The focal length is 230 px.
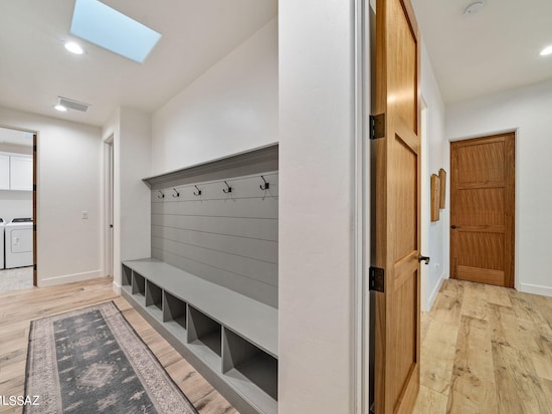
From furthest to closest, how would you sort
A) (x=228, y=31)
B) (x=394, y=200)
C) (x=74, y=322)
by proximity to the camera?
1. (x=74, y=322)
2. (x=228, y=31)
3. (x=394, y=200)

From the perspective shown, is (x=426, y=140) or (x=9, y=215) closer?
(x=426, y=140)

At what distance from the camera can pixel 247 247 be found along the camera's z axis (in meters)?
2.06

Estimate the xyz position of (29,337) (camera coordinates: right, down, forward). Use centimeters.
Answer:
(-236, 124, 221)

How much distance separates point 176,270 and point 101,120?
2988mm

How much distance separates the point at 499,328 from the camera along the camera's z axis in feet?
7.67

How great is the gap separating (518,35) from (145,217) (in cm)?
486

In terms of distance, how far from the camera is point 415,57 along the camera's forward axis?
1.49m

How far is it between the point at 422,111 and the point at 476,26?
29.7 inches

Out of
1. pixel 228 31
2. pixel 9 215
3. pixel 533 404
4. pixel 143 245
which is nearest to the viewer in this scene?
pixel 533 404

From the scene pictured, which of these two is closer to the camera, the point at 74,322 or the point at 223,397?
the point at 223,397

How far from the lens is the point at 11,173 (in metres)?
5.21

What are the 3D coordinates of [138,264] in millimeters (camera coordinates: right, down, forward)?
(-1870, 778, 3144)

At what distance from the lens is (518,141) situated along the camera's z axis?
10.8 feet

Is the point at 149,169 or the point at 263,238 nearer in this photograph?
the point at 263,238

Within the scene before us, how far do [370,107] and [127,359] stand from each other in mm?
2472

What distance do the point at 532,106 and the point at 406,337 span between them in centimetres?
388

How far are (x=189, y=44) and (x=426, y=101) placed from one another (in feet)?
8.12

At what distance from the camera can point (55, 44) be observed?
6.93ft

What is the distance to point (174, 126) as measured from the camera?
313 centimetres

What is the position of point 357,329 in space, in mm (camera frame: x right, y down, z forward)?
(308, 464, 898)

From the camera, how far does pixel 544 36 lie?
88.5 inches

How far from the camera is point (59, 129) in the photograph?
3.75 metres
